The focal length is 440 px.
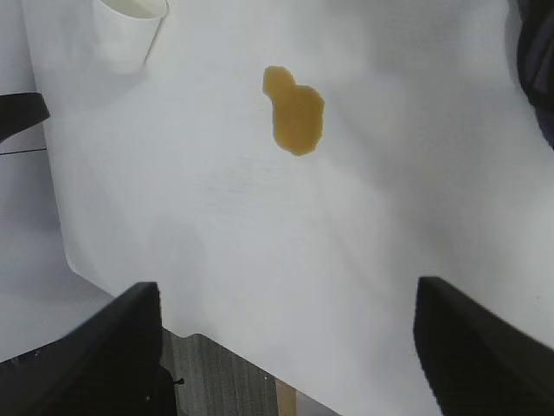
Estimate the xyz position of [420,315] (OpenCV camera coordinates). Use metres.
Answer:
(0.037, 0.031, 0.117)

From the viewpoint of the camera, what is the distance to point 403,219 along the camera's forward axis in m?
0.306

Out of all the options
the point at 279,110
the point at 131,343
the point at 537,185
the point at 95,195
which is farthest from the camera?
the point at 95,195

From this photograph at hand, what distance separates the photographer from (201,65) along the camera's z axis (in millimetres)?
421

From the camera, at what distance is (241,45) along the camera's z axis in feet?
1.255

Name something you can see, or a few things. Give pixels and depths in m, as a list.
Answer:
- cup (131, 29): 0.489 m
- stain (295, 110): 0.354 m

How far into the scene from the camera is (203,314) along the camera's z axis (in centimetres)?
49.2

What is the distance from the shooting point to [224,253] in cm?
44.7

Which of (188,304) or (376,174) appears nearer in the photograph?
(376,174)

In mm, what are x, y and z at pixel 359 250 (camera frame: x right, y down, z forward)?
(60, 39, 334)

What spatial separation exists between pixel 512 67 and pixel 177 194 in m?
0.344

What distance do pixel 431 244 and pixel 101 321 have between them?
243 mm

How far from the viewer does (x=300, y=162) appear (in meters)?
0.359

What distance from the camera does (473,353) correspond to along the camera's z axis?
0.090 metres

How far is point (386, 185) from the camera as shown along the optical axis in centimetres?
31.1

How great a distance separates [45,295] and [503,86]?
2.786 ft

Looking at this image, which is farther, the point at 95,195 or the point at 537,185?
the point at 95,195

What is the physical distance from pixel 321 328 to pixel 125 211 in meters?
0.322
